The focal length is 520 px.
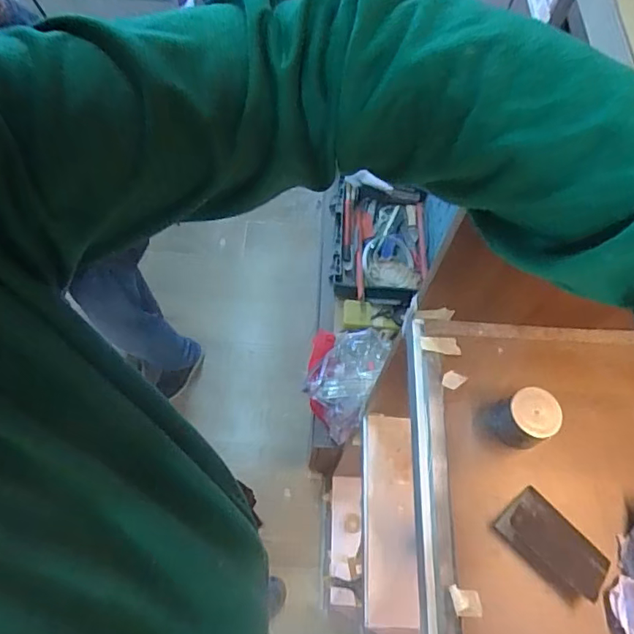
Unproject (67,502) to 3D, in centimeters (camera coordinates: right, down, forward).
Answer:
(-12.1, 9.0, 25.3)

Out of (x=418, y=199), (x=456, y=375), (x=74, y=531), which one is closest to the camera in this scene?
(x=74, y=531)

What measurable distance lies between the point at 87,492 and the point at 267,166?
18.7cm

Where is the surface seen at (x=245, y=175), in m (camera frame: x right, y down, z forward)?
(-0.033, -0.065, 0.242)

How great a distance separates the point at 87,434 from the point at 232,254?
7.583 feet

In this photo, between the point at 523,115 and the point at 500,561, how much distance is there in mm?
567

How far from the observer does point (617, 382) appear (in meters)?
0.708

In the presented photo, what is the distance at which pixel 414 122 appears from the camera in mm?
215

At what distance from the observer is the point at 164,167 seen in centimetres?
22.8

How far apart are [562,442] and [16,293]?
2.129 ft

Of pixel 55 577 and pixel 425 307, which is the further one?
pixel 425 307

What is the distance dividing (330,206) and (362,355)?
66.6 cm

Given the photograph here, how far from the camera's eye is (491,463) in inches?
25.80

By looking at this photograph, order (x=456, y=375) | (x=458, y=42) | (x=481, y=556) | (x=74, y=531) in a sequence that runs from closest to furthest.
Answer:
(x=458, y=42) → (x=74, y=531) → (x=481, y=556) → (x=456, y=375)

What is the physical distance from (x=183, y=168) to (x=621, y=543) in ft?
2.131

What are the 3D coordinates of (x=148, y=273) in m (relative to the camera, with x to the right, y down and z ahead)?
(-0.756, -0.197, 2.342)

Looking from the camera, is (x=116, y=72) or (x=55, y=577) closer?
(x=116, y=72)

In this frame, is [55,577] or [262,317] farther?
[262,317]

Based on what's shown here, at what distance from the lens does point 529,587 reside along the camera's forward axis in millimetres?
593

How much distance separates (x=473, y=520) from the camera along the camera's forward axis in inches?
24.43

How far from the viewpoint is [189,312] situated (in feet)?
7.614

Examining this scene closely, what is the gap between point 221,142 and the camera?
0.225 meters

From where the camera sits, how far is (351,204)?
1.989 meters
